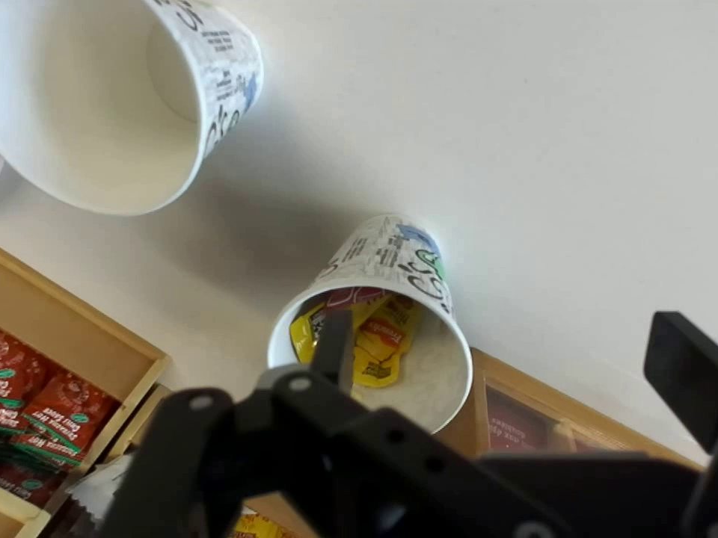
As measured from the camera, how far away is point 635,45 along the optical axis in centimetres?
26.3

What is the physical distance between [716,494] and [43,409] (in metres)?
0.349

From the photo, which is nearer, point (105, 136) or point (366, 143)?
point (105, 136)

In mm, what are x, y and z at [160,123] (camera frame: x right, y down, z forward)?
(-104, -77, 299)

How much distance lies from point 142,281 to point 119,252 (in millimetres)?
23

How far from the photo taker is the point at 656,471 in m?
0.089

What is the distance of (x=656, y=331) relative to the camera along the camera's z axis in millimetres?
150

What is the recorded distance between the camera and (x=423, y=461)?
85 millimetres

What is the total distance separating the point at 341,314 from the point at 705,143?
238 mm

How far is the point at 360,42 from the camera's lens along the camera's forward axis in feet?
0.934

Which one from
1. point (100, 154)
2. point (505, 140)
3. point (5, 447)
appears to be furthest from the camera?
point (5, 447)

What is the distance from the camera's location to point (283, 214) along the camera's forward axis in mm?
336

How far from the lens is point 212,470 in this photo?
99 millimetres

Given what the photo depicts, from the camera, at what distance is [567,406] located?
0.353 m

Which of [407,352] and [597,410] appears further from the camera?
[597,410]

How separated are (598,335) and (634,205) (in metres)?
0.088

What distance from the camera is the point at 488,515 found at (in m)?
0.071

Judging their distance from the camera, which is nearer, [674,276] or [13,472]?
[674,276]

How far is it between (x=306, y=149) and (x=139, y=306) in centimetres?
16.5

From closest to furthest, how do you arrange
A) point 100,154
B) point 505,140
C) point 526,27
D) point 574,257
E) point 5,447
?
1. point 100,154
2. point 526,27
3. point 505,140
4. point 574,257
5. point 5,447

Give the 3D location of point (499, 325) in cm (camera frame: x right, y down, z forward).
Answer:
(9.1, 3.6, 34.7)

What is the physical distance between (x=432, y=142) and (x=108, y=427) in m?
0.262

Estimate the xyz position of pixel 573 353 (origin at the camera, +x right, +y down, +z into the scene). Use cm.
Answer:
(13.9, 5.5, 34.8)
